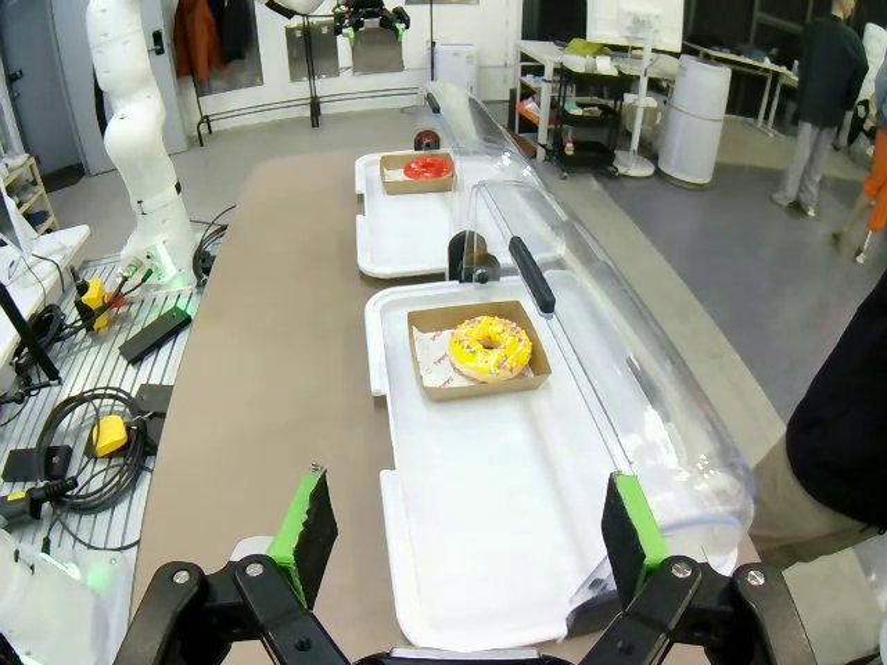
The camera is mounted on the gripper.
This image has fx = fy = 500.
How much jaw opening does the yellow donut require?

9.1 cm

Depth of the yellow donut from the viewer?

57.0 cm

